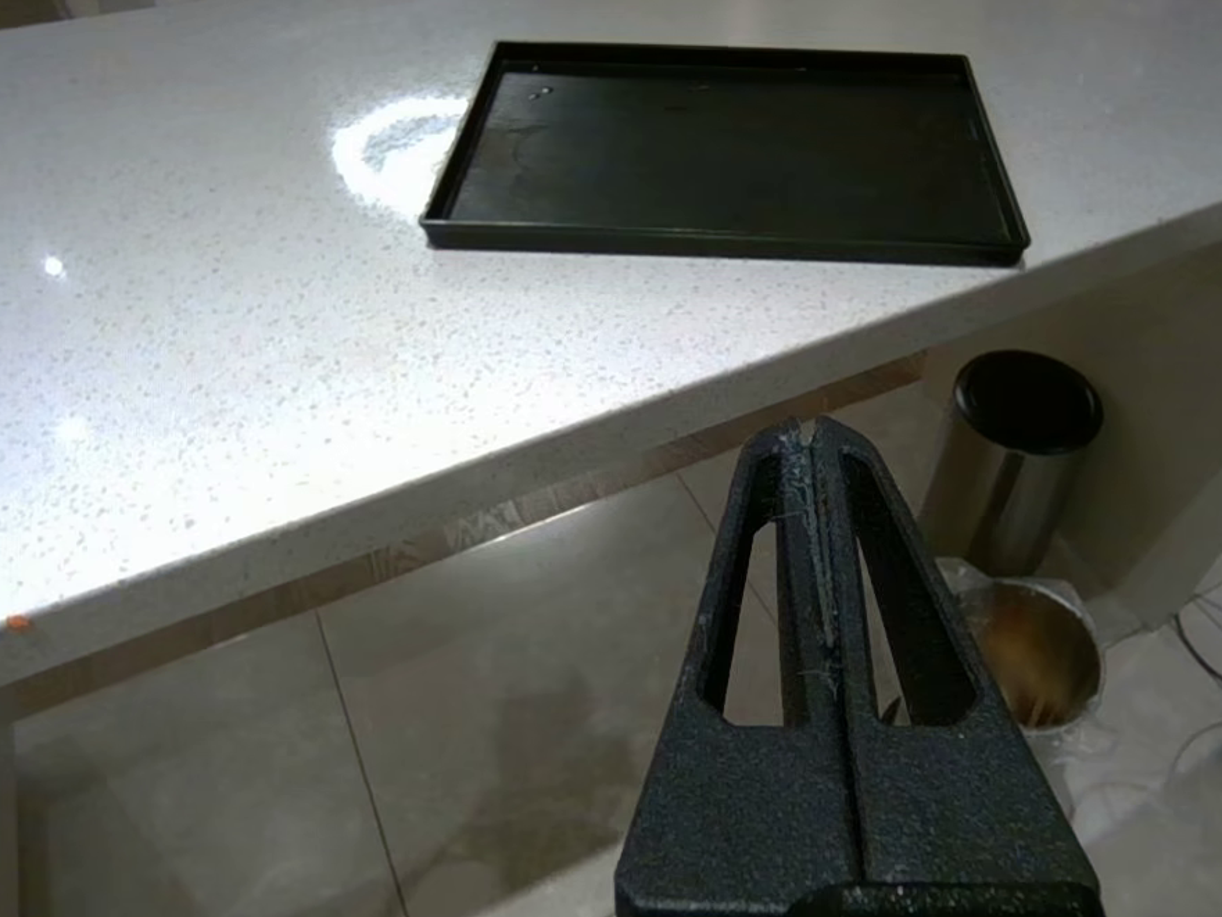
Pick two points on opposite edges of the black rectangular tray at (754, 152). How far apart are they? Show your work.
Physical span: about 36.0 cm
Edge pixels: (455, 143), (1000, 161)
Span in pixels = sqrt((1000 - 455)^2 + (161 - 143)^2) = 545 px
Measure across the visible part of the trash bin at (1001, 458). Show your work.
Physical span: about 18.4 cm
Edge pixels: (943, 437), (1069, 484)
Span in pixels = sqrt((1069 - 943)^2 + (484 - 437)^2) = 134 px
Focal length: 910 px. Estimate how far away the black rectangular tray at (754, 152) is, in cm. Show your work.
Distance = focal length * physical span / span in pixels = 910 * 36.0 / 545 = 60.1 cm
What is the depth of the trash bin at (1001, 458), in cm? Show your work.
Distance = focal length * physical span / span in pixels = 910 * 18.4 / 134 = 125.0 cm
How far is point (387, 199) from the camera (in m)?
0.56
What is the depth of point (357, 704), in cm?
125.4
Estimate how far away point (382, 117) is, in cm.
62.9
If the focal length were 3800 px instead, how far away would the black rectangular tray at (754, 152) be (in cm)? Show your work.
Distance = focal length * physical span / span in pixels = 3800 * 36.0 / 545 = 251.0 cm
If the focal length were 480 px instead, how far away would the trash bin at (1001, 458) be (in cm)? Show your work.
Distance = focal length * physical span / span in pixels = 480 * 18.4 / 134 = 65.9 cm
